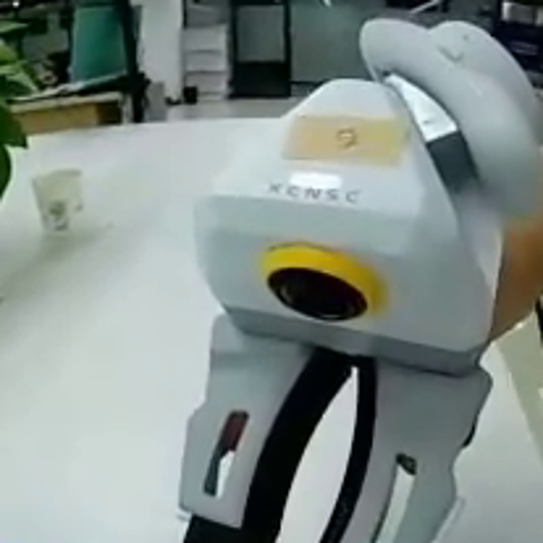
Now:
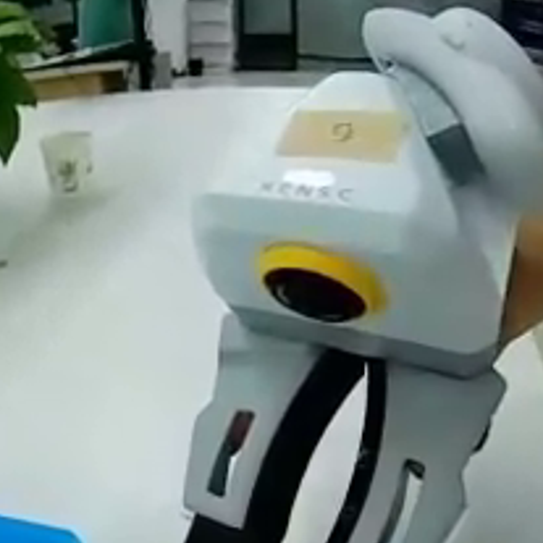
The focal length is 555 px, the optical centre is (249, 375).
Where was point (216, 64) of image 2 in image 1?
[211, 92]
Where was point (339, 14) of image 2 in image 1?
[333, 40]
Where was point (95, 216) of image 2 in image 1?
[86, 253]
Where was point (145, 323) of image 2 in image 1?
[131, 363]
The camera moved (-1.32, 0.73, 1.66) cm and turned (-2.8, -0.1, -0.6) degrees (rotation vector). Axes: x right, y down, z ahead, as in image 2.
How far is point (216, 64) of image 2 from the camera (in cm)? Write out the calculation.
Match in image 1: (211, 92)
Lens distortion: too large to triangulate
Depth ≈ 555.5 cm
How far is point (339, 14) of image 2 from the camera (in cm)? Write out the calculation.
Match in image 1: (333, 40)
Lens distortion: too large to triangulate
Depth ≈ 507.2 cm
